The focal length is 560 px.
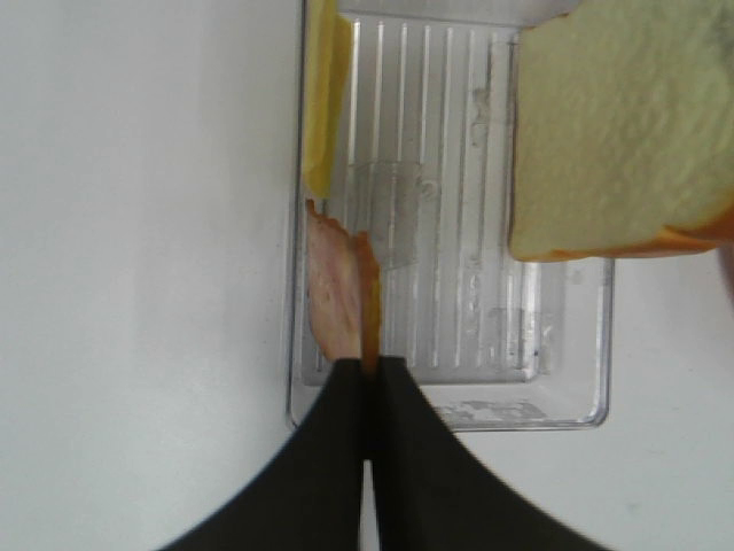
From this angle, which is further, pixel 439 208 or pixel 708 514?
pixel 708 514

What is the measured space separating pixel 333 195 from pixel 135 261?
92 mm

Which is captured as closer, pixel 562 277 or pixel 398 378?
pixel 398 378

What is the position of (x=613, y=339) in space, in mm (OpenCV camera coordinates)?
(126, 45, 290)

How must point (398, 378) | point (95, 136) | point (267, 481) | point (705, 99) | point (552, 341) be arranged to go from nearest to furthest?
point (267, 481) < point (398, 378) < point (705, 99) < point (95, 136) < point (552, 341)

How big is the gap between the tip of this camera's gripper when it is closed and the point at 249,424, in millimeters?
155

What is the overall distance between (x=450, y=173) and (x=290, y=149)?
7.7 centimetres

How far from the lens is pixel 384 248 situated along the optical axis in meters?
0.269

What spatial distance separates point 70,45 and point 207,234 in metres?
0.098

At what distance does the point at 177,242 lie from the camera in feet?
0.830

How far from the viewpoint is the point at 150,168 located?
0.823 ft

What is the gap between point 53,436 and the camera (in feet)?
0.803

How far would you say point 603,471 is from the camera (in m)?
0.289

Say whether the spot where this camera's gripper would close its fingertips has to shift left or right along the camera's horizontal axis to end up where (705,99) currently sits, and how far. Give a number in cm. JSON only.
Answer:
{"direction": "right", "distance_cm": 9.9}

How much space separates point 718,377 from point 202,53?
0.304m

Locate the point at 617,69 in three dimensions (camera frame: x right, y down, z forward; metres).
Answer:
(0.089, -0.064, 0.202)

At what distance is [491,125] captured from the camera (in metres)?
0.277

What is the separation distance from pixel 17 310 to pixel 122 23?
131mm

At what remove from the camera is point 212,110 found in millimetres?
255

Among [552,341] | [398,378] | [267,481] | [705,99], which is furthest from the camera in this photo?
[552,341]

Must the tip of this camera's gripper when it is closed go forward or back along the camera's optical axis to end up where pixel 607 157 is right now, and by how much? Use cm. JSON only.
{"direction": "forward", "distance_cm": 8.4}

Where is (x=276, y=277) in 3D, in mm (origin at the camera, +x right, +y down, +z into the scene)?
(-41, 12, 260)

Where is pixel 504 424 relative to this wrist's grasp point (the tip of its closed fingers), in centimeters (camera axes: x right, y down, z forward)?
(5.7, 3.9, 11.1)

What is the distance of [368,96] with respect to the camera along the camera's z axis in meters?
0.267

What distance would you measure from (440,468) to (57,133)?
23.3 cm

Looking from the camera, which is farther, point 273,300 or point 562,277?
point 562,277

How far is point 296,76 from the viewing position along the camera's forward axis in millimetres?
261
